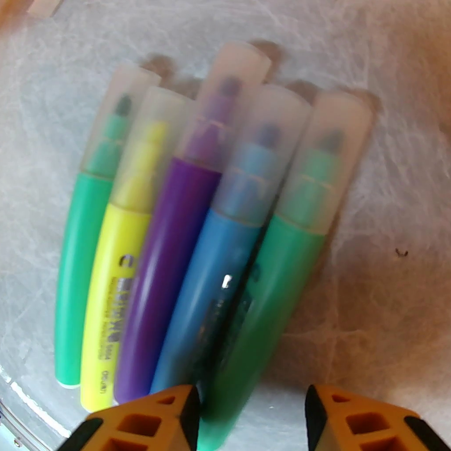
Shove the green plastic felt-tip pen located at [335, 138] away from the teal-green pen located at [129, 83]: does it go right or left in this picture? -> Right.
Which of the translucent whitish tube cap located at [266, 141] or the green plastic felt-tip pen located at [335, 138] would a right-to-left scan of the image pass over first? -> The green plastic felt-tip pen.
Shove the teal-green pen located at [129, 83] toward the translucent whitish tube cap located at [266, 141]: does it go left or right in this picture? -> Right.
